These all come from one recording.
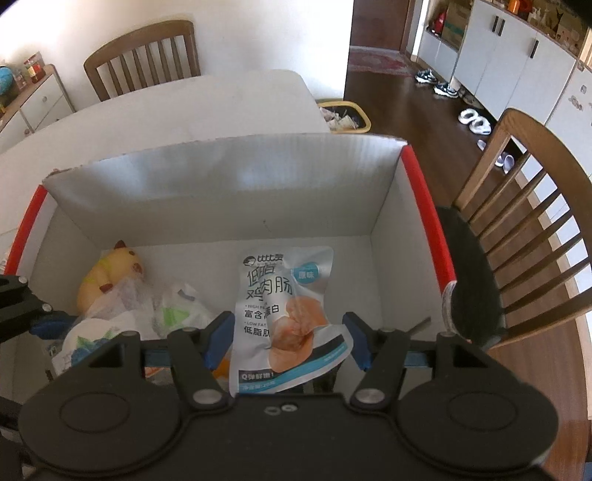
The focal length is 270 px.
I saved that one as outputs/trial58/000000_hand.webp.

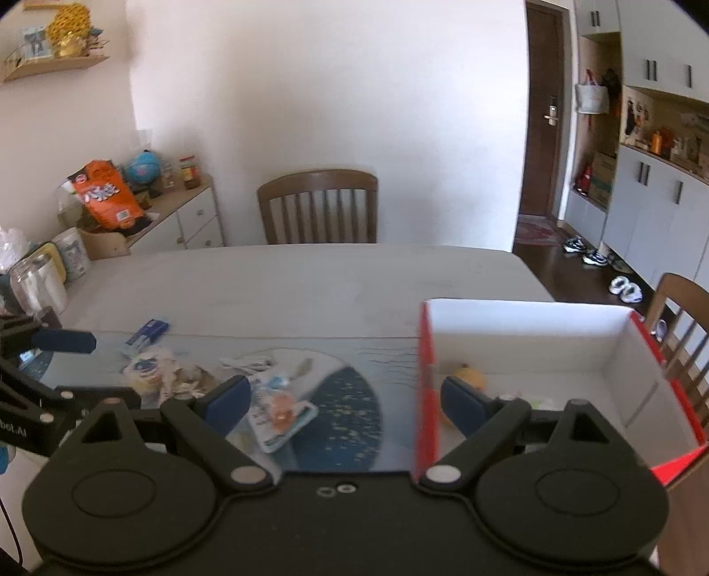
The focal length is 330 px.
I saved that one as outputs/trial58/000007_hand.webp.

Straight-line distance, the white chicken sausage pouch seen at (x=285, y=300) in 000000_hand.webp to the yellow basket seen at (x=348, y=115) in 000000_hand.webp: 46 inches.
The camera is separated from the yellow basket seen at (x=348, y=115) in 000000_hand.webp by 43 inches.
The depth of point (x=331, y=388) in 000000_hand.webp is 6 inches.
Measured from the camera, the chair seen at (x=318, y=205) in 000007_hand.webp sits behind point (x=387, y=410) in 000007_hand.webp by 35 inches.
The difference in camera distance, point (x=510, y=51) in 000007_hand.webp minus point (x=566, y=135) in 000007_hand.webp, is -50 inches.
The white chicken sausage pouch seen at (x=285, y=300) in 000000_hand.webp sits 6 inches from the camera.
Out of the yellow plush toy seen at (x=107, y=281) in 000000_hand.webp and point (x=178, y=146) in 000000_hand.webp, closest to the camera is point (x=178, y=146) in 000000_hand.webp.
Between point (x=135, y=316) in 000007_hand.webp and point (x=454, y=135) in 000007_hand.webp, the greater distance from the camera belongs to point (x=454, y=135) in 000007_hand.webp.
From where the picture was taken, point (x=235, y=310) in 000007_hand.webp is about 21 inches away.
